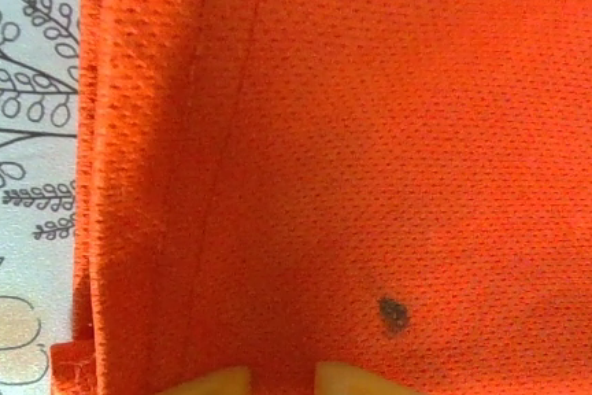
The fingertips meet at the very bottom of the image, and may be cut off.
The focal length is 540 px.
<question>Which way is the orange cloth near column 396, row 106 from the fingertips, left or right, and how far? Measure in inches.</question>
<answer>I'd say 0.7 inches to the right.</answer>
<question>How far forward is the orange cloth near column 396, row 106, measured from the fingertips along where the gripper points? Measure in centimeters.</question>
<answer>Roughly 1.5 centimeters ahead of the tips.</answer>
